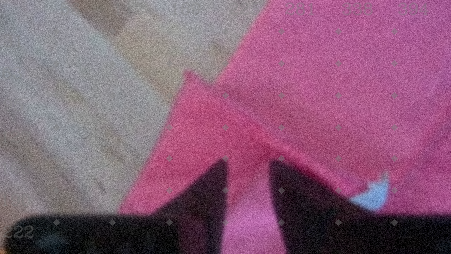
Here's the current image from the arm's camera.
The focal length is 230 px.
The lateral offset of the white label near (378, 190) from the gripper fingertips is 7 centimetres right.
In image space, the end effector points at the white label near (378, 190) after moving down.
